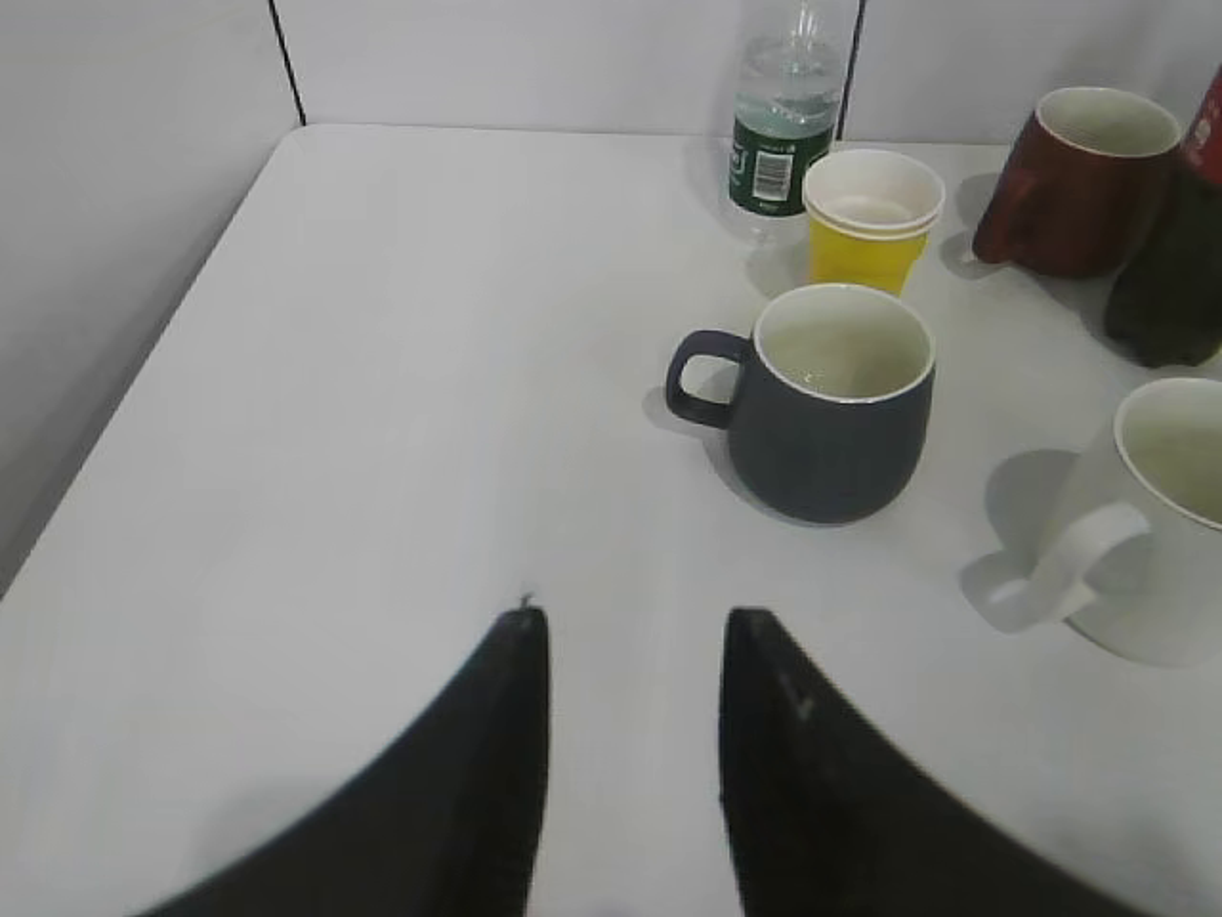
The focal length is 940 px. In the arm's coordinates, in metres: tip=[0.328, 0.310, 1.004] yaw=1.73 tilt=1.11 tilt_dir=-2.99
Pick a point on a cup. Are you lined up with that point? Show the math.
Cup: at (825, 419)
Going straight down, the gripper lands: below the image
Offset right in the image ≈ 0.090 m
Offset up in the image ≈ 0.219 m
Image right, in the arm's axes = (cos(yaw), sin(yaw)) = (cos(1.73), sin(1.73)) = (-0.159, 0.987)
Image up, in the arm's axes = (-sin(yaw), cos(yaw)) = (-0.987, -0.159)
Move = offset right · image right + offset up · image up = 0.090 · (-0.159, 0.987) + 0.219 · (-0.987, -0.159) = (-0.230, 0.054) m
Goal = tip + move = (0.328, 0.310) + (-0.230, 0.054) = (0.098, 0.364) m
Length of the move = √((-0.230)² + 0.054²) = 0.236 m
Lined up (within 0.02 m)? 0.236 ≥ 0.02, so no
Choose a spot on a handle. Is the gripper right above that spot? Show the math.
Handle: at (1058, 591)
Going straight down, the gripper lands: below the image
Offset right in the image ≈ 0.176 m
Offset up in the image ≈ 0.153 m
Image right, in the arm's axes = (cos(yaw), sin(yaw)) = (cos(1.73), sin(1.73)) = (-0.159, 0.987)
Image up, in the arm's axes = (-sin(yaw), cos(yaw)) = (-0.987, -0.159)
Move = offset right · image right + offset up · image up = 0.176 · (-0.159, 0.987) + 0.153 · (-0.987, -0.159) = (-0.179, 0.149) m
Goal = tip + move = (0.328, 0.310) + (-0.179, 0.149) = (0.149, 0.459) m
Length of the move = √((-0.179)² + 0.149²) = 0.233 m
Lined up (within 0.02 m)? 0.233 ≥ 0.02, so no
